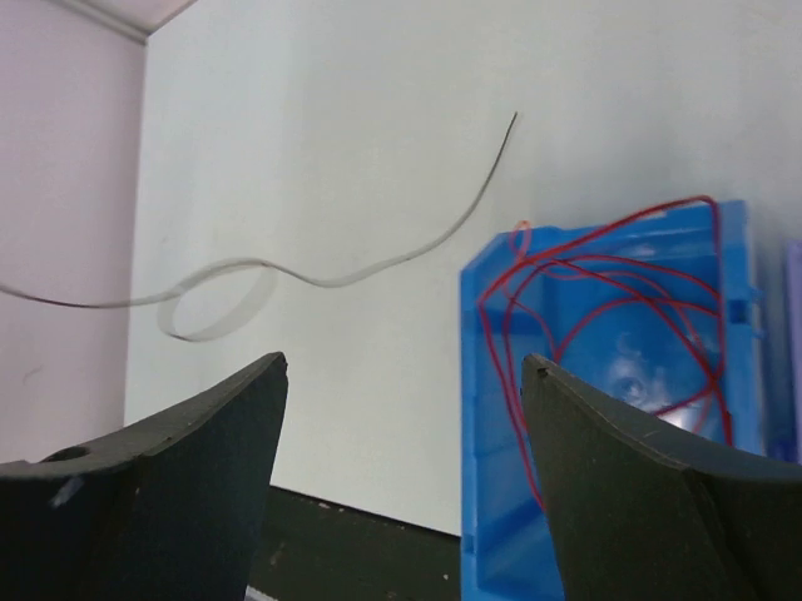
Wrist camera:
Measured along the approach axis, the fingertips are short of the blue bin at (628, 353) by 11.0 centimeters.
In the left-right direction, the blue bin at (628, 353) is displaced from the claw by 15.8 centimeters to the right.
